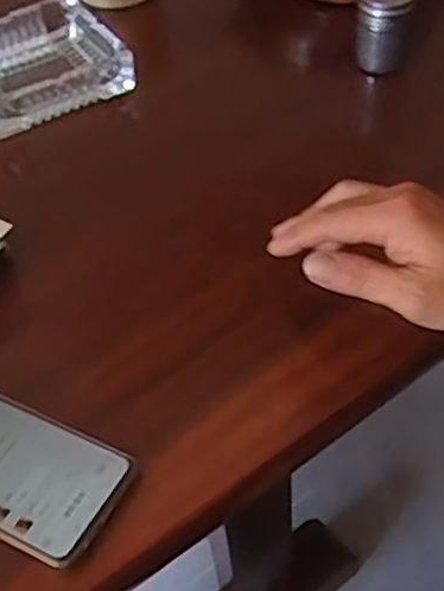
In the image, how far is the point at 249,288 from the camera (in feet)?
1.783

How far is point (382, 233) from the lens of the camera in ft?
1.395

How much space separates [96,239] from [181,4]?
0.527 meters

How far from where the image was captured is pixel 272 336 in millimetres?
526

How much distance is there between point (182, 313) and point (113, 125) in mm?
286

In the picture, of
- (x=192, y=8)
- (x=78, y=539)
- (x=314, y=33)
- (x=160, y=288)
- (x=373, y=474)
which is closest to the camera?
(x=78, y=539)

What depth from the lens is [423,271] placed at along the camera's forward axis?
16.23 inches

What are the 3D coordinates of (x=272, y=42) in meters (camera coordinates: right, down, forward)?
(0.062, -0.304, 0.921)

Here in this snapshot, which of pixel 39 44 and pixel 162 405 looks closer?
pixel 162 405

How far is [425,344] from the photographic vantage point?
0.463 metres

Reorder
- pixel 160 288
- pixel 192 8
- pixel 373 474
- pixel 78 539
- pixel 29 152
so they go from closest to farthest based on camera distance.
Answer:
pixel 78 539, pixel 160 288, pixel 29 152, pixel 192 8, pixel 373 474

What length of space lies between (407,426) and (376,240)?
76.6 cm

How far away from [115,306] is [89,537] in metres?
0.188

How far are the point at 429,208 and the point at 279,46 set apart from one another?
557mm

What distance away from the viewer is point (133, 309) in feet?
1.764

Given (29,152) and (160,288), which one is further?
(29,152)

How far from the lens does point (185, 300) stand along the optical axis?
53.6 centimetres

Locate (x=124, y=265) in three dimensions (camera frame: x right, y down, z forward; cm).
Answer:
(-7.6, -2.2, 57.5)

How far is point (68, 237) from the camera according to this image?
0.607 meters

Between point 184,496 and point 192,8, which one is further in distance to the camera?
point 192,8

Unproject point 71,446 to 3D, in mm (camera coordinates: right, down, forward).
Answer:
(-92, 93, 445)

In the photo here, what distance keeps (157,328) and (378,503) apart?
791 millimetres

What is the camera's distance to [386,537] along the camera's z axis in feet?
3.887
